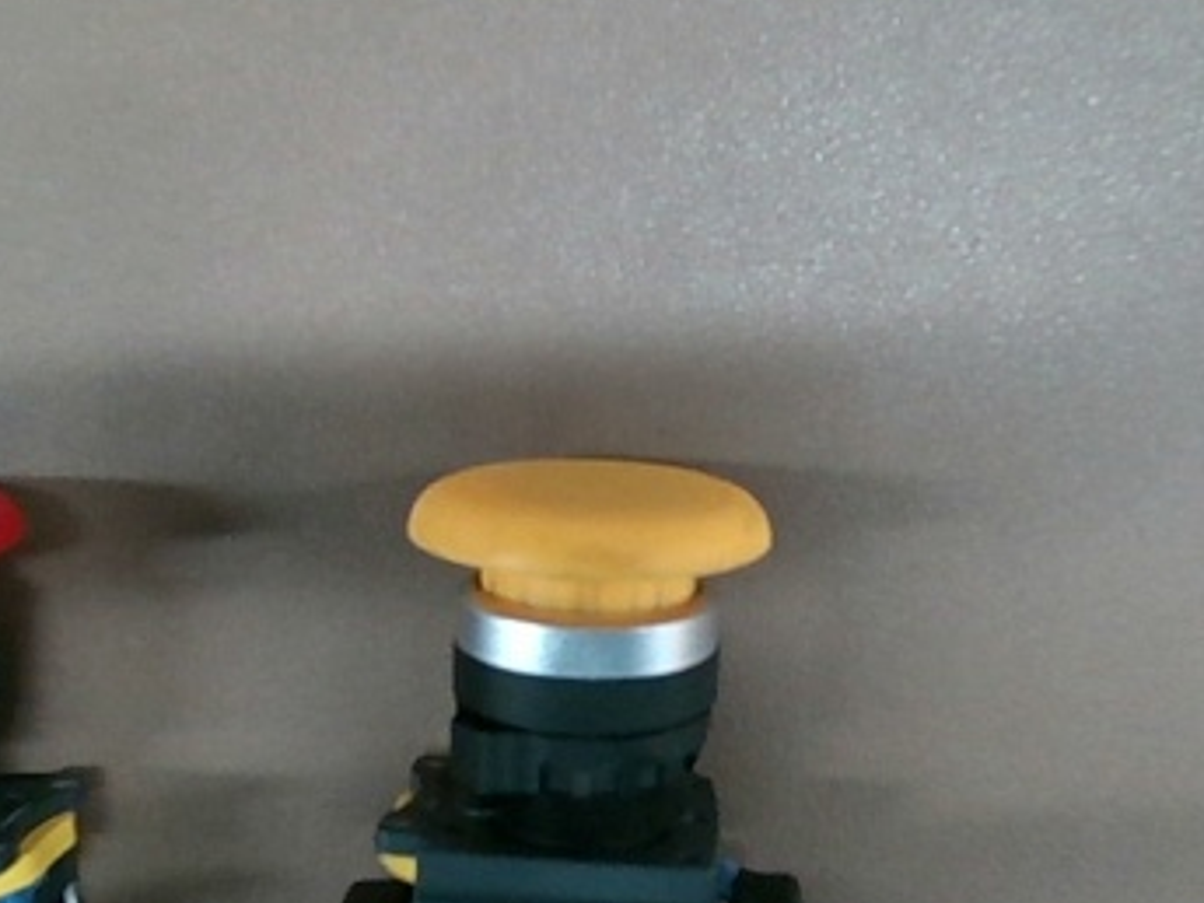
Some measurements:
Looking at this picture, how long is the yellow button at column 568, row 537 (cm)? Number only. 3.8
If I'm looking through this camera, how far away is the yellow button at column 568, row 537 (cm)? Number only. 13.7
